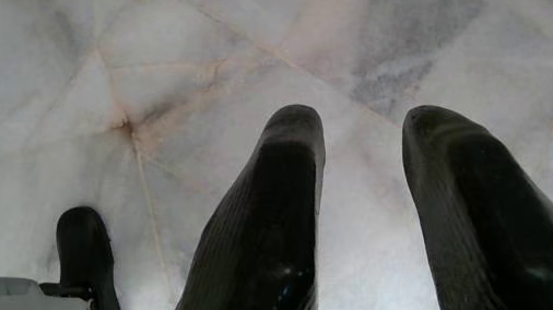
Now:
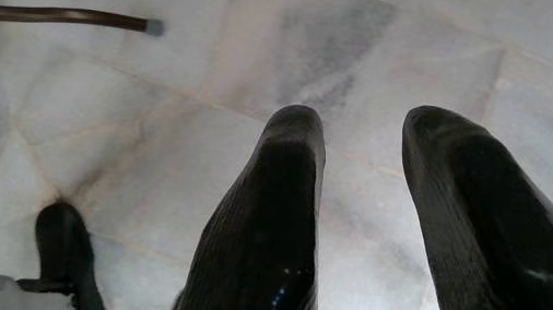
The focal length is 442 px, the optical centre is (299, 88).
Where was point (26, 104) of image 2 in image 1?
[111, 28]
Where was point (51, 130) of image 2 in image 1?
[130, 57]
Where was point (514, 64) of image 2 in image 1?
out of view
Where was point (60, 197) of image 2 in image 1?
[128, 122]
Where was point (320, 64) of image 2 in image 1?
[401, 45]
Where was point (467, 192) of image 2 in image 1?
on the gripper
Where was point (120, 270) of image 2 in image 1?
[173, 202]
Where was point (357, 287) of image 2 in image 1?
[400, 266]
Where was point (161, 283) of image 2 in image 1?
hidden
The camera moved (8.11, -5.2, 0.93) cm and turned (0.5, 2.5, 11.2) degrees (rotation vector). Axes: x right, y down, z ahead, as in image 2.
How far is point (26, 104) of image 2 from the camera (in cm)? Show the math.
Match in image 1: (111, 28)
Lens distortion: small
Without the rotation = (111, 28) rotated by (-0.5, -2.5, -11.2) degrees = (80, 71)
Disparity in x = 80 - 26 = 54 px
Pixels from centre = 80 - 299 = -219 px
Depth = (focal length * move right - pixels from centre * move ahead) / disparity = (442 * 8.11 - (-219) * 0.93) / 54 = (3584.62 - (-203.67)) / 54 = 3788.29 / 54 = 70.2 cm
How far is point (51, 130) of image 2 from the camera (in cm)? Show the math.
Match in image 1: (130, 57)
Lens distortion: small
Without the rotation = (130, 57) rotated by (-0.5, -2.5, -11.2) degrees = (105, 96)
Disparity in x = 105 - 51 = 54 px
Pixels from centre = 105 - 299 = -194 px
Depth = (focal length * move right - pixels from centre * move ahead) / disparity = (442 * 8.11 - (-194) * 0.93) / 54 = (3584.62 - (-180.42)) / 54 = 3765.04 / 54 = 69.7 cm
